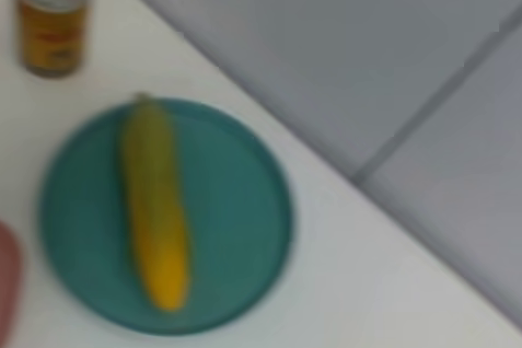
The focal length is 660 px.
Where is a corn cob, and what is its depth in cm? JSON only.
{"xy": [153, 216], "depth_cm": 54.6}
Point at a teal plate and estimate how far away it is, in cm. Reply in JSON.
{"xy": [251, 193], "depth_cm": 60.6}
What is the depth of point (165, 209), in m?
0.549
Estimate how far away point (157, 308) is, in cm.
55.4
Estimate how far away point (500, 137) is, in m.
0.513
